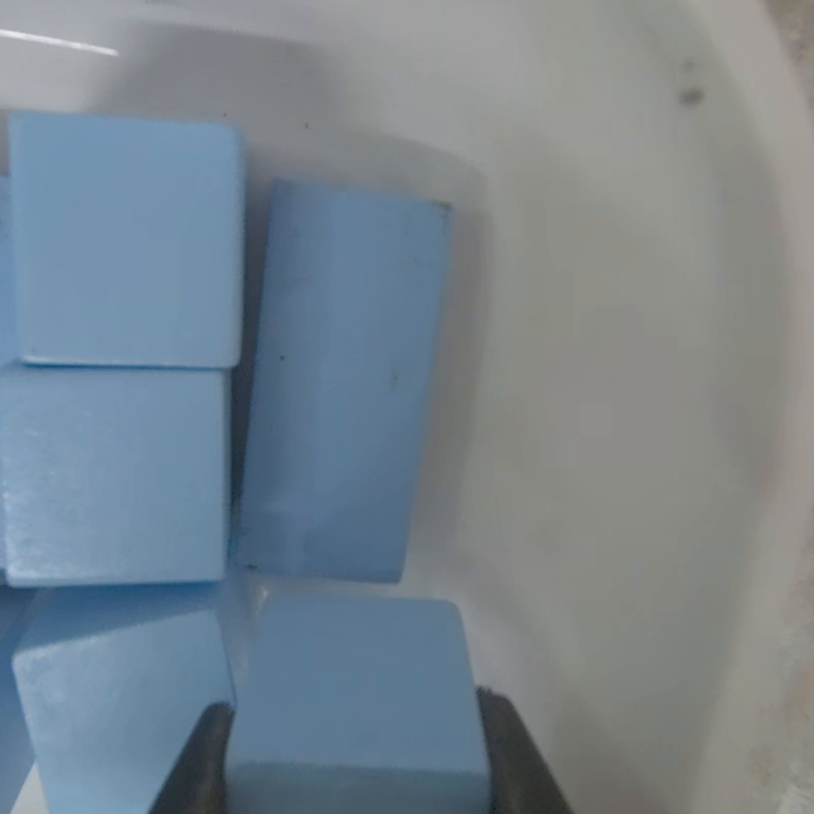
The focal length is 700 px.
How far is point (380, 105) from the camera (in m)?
0.119
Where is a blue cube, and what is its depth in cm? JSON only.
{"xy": [355, 742], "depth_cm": 7.6}
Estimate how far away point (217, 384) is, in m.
0.099
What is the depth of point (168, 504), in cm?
10.1
